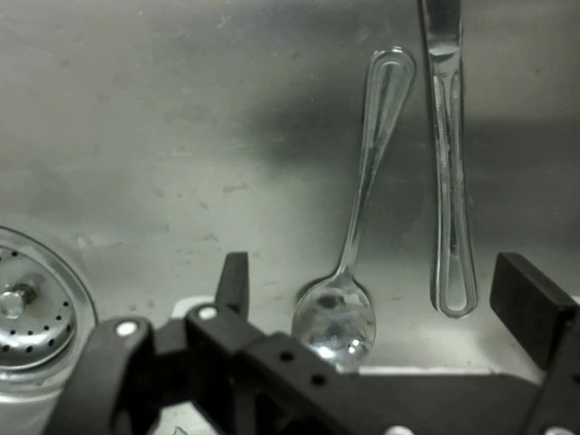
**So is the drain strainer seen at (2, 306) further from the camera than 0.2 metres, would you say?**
yes

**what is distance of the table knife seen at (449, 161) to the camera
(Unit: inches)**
roughly 8.3 inches

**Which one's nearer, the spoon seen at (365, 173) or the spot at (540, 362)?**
the spot at (540, 362)

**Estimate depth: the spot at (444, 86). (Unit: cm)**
roughly 19.9 centimetres

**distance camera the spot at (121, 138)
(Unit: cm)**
roughly 21.1 centimetres

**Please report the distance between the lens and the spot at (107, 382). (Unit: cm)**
roughly 9.0 centimetres

